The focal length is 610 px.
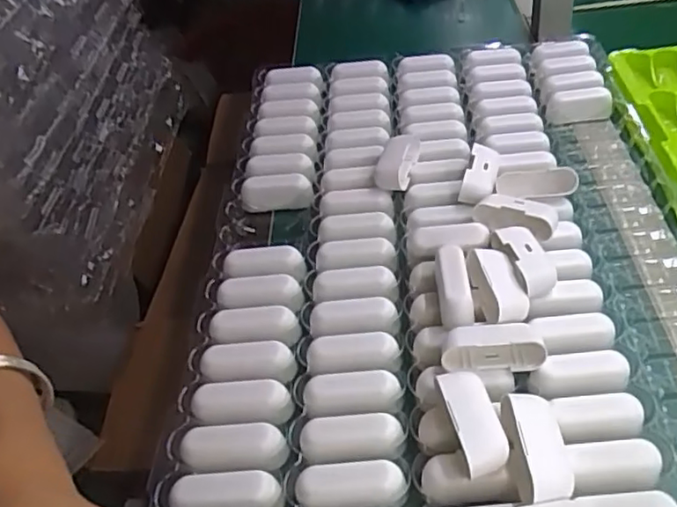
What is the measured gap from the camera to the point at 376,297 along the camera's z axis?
0.451m

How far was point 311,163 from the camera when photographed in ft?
1.885

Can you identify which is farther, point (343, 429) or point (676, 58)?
point (676, 58)

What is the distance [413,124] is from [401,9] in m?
0.359

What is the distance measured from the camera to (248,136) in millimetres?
620

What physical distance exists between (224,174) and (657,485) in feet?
3.256

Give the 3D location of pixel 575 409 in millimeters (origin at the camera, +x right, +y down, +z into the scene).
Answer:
(145, 96, 362)

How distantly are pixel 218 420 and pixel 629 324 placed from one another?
0.287 m

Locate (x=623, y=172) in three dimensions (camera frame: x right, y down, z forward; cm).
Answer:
(26.2, -7.4, 53.5)

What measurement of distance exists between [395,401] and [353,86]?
1.220ft

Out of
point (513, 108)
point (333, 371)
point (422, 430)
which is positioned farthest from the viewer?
point (513, 108)

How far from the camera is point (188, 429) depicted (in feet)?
1.321

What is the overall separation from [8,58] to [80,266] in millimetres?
295

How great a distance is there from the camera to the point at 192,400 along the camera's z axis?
0.416 m

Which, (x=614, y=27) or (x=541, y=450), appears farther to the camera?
(x=614, y=27)

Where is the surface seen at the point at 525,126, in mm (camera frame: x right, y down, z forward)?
(176, -120, 558)

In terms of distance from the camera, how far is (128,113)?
1.105 metres

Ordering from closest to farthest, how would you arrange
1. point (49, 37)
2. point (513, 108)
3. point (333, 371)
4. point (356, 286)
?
point (333, 371)
point (356, 286)
point (513, 108)
point (49, 37)

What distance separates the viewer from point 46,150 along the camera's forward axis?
858 millimetres

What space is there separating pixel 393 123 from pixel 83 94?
1.858 feet

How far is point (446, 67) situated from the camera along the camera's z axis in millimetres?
654

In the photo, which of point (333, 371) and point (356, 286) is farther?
point (356, 286)

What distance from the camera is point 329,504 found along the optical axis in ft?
1.159
